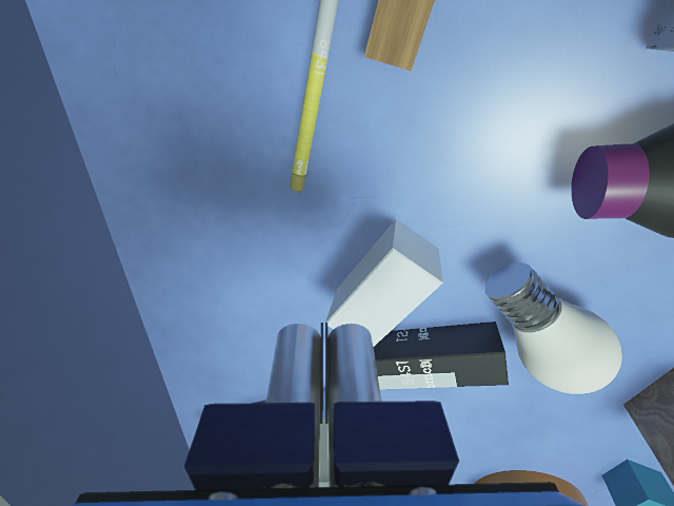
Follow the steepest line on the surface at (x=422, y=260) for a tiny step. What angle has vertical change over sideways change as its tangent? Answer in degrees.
90

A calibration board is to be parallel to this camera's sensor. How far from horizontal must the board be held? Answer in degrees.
32

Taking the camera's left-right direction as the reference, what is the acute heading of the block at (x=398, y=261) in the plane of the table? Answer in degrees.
57

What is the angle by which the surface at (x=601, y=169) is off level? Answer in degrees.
90

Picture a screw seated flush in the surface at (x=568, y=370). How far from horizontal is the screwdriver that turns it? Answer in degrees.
68

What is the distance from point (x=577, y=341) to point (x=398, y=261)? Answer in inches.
3.7

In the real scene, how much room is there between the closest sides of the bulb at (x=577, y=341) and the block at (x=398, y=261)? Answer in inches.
1.0

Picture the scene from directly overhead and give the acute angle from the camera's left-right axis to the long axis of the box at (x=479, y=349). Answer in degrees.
17

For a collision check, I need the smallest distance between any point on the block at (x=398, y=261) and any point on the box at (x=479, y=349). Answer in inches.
0.7

